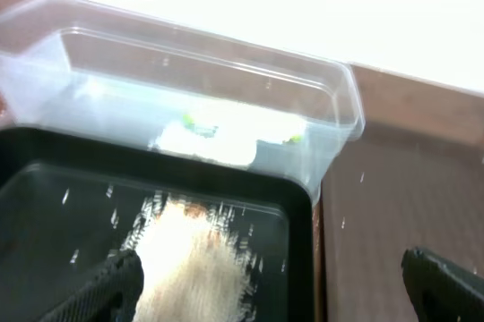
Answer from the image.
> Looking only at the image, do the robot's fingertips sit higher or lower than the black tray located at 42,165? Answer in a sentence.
The robot's fingertips are lower in the image.
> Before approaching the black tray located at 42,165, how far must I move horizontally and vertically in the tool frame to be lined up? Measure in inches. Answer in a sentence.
Aligning the claw with the black tray located at 42,165 in the gripper's frame takes 8.3 inches left and 1.9 inches down.
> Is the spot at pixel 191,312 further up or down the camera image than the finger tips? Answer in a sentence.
In the camera image, the spot at pixel 191,312 appears further down.
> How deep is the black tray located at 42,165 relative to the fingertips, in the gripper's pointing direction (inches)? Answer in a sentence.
Along where the gripper points, the separation between its tips and the black tray located at 42,165 is 6.5 inches.
